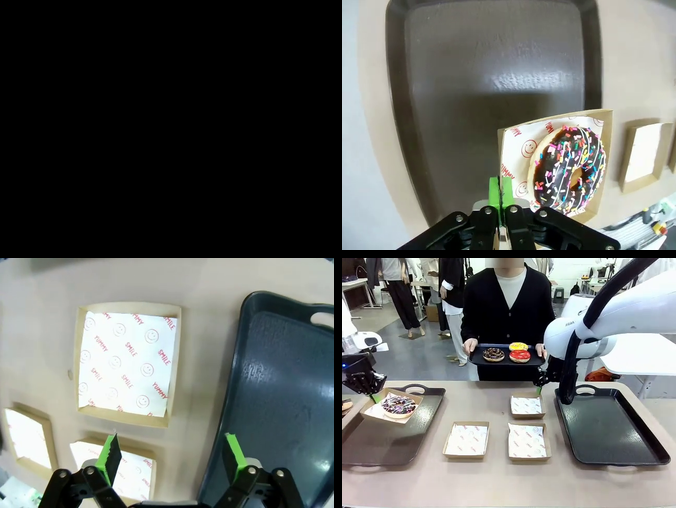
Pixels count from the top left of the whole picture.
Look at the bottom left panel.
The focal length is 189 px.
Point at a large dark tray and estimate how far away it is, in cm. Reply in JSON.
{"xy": [281, 388], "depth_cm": 21.8}
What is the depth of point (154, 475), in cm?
28.7
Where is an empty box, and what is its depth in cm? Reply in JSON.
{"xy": [128, 361], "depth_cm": 24.4}
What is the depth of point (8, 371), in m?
0.288
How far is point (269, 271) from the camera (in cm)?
18.4
